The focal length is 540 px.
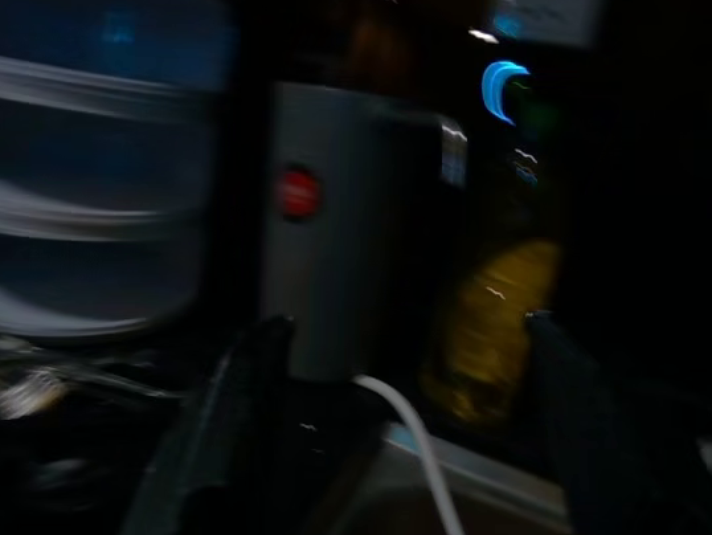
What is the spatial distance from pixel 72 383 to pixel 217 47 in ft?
0.98

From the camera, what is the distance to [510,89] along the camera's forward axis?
16.17 inches

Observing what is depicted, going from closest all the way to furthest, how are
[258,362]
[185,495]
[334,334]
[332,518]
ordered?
[185,495] < [258,362] < [332,518] < [334,334]

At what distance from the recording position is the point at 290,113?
404mm

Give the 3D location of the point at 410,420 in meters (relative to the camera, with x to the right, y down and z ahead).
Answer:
(0.045, 0.122, 0.430)

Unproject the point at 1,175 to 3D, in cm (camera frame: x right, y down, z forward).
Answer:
(-28.6, -7.5, 43.0)

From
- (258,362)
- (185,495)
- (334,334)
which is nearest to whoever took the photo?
(185,495)

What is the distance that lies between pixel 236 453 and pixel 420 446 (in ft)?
1.23

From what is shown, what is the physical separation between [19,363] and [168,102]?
22.6 centimetres

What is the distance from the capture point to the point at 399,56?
18.74 inches

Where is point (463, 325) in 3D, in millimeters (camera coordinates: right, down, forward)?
(95, 49, 460)

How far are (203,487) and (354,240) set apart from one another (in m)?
0.35

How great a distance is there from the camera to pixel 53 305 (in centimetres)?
44.8

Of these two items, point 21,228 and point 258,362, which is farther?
point 21,228

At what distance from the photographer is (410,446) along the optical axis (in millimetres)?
436

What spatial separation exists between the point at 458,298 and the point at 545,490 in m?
0.17

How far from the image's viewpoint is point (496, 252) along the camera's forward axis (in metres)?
0.44

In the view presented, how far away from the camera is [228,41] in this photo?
1.525 ft

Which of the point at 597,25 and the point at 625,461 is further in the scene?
the point at 597,25

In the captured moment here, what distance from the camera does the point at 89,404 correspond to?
36.7 centimetres

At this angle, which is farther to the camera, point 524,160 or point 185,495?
point 524,160

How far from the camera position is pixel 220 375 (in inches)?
3.26

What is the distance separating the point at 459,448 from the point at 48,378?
0.32 meters
